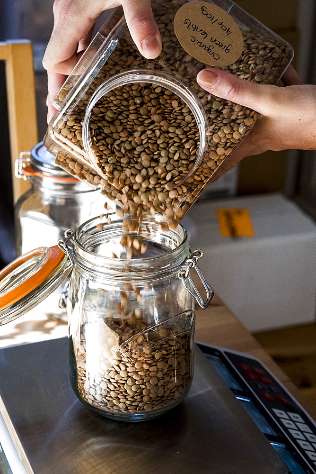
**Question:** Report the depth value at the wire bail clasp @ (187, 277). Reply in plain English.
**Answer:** The depth of the wire bail clasp @ (187, 277) is 70.8 centimeters.

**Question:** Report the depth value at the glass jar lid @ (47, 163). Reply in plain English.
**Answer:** The depth of the glass jar lid @ (47, 163) is 87.4 centimeters.

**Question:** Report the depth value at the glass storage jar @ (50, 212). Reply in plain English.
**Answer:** The depth of the glass storage jar @ (50, 212) is 90.5 centimeters.

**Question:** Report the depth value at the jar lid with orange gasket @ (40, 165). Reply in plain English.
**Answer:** The depth of the jar lid with orange gasket @ (40, 165) is 87.7 centimeters.

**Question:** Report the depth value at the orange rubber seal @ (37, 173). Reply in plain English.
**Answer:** The depth of the orange rubber seal @ (37, 173) is 88.7 centimeters.

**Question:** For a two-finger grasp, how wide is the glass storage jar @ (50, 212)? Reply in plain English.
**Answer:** To grasp the glass storage jar @ (50, 212), the gripper must open about 11.3 centimeters.

